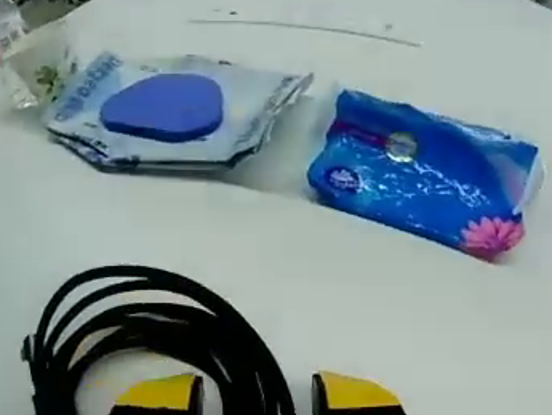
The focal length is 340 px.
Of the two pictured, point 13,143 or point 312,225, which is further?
point 13,143

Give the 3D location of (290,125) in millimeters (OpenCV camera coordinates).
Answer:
(10, -56, 228)

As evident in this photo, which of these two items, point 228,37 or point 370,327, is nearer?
point 370,327

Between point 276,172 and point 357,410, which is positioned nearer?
point 357,410

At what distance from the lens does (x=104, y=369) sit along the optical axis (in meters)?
0.13

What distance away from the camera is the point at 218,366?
12.6 cm

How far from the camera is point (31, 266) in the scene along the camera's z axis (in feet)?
0.55

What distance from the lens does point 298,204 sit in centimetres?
18.4

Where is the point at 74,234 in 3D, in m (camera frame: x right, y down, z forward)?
(-0.123, 0.016, 0.181)

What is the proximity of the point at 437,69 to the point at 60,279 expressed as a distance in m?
0.35

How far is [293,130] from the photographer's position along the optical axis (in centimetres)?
22.5

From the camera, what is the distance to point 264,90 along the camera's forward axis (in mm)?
240

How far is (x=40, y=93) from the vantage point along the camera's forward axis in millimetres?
253

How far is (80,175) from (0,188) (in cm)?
9.3

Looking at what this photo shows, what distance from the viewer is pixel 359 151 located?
194 mm

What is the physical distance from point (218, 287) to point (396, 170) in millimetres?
117

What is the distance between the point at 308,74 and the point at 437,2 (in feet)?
1.29

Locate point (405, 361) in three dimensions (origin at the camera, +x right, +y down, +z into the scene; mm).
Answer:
(57, 65, 128)

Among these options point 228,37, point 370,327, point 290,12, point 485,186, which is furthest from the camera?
point 290,12

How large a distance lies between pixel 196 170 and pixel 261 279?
87 mm

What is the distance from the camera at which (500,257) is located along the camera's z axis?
155mm

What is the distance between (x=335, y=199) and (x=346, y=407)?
118 mm

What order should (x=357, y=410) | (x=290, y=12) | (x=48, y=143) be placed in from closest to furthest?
(x=357, y=410) < (x=48, y=143) < (x=290, y=12)
